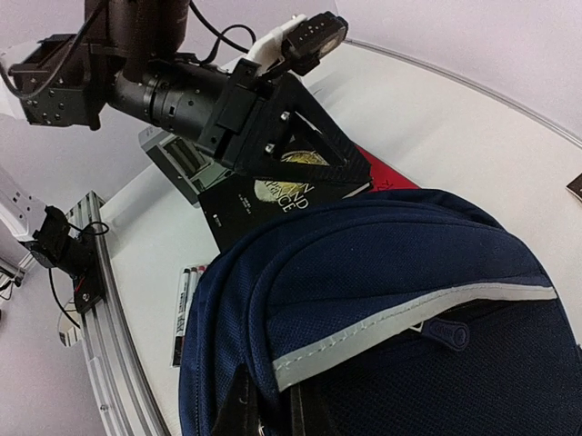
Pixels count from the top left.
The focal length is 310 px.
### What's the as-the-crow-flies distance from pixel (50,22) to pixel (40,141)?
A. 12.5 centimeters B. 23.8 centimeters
B. 23.8 centimeters

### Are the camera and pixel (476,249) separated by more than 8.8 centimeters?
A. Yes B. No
A. Yes

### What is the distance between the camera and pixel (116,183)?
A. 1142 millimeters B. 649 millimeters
B. 649 millimeters

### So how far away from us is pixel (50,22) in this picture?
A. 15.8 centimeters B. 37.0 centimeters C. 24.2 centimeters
B. 37.0 centimeters

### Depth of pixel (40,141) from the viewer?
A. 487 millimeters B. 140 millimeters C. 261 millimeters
A. 487 millimeters

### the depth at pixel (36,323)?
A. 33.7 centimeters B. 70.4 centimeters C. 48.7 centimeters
C. 48.7 centimeters

